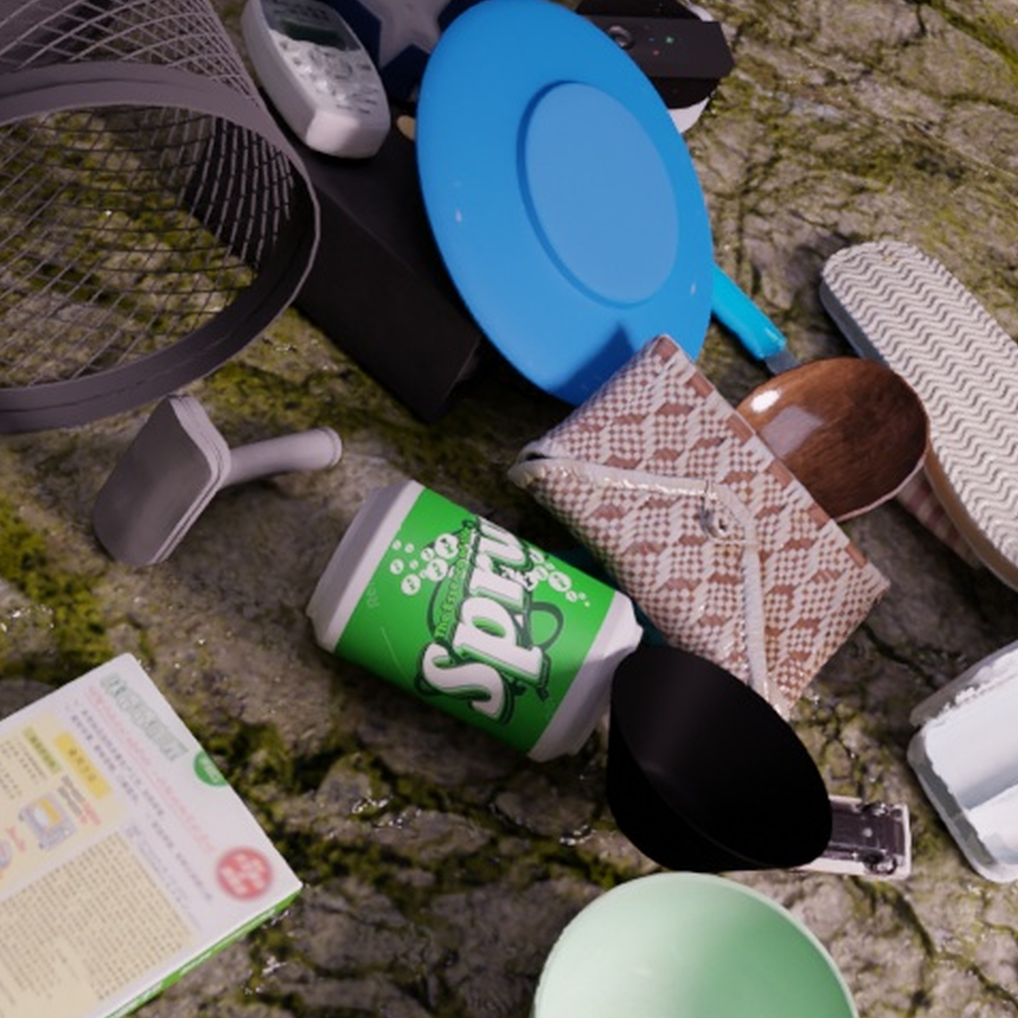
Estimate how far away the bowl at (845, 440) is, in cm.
106.5
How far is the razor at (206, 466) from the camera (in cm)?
92.4
